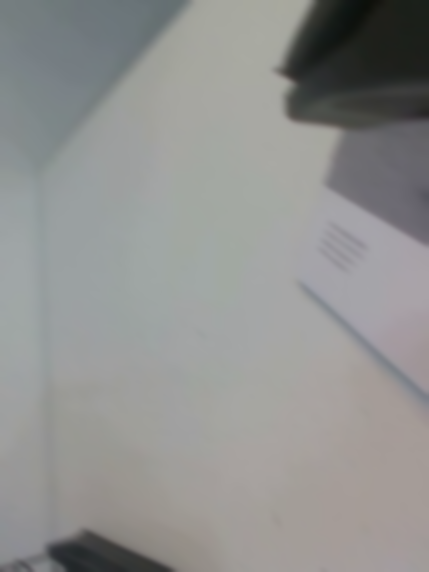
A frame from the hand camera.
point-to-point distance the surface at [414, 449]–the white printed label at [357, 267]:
0.097 metres
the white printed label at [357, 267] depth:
0.296 metres
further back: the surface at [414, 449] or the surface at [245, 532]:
the surface at [245, 532]
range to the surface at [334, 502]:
0.312 metres
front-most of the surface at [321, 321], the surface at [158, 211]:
the surface at [321, 321]
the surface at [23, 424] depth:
0.696 metres
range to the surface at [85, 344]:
0.625 metres
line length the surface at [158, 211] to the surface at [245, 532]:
0.273 metres
